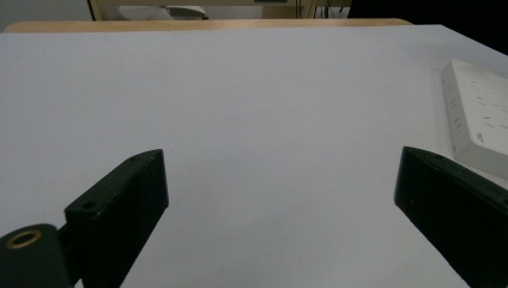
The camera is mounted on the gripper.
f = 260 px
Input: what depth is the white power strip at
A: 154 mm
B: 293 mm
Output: B: 293 mm
